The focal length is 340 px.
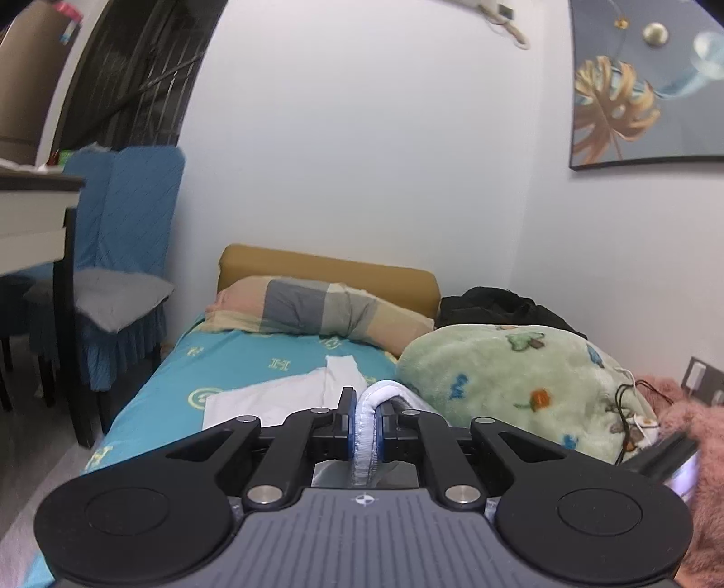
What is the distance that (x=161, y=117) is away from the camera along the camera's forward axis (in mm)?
1120

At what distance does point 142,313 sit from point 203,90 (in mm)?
953

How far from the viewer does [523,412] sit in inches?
19.22

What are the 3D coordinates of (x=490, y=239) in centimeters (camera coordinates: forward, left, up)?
(136.7, -54.1, 32.1)

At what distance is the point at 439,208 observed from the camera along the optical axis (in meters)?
1.308

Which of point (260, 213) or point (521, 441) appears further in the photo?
point (260, 213)

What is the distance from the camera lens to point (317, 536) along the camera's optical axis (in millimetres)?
48

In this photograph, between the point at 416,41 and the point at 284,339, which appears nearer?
the point at 284,339

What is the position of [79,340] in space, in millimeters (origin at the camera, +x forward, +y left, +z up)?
(660, 773, -74)

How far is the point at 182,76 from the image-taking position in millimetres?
1070

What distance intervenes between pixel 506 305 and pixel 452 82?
38.19 inches

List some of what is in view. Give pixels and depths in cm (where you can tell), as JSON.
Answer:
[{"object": "pillow", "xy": [317, 311], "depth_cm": 91.4}, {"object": "leaf painting", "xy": [629, 93]}, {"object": "covered chair", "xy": [122, 253], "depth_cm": 98.4}, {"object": "fleece blanket", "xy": [512, 385], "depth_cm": 52.3}, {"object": "bed", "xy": [180, 388], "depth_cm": 52.7}]

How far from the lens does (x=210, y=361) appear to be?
0.649m

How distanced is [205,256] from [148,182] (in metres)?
0.392

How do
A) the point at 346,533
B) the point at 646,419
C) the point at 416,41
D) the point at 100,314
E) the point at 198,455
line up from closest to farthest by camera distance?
the point at 346,533 → the point at 198,455 → the point at 646,419 → the point at 100,314 → the point at 416,41

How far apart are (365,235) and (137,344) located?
934 mm

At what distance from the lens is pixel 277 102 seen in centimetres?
111.4

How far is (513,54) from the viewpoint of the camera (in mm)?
1129
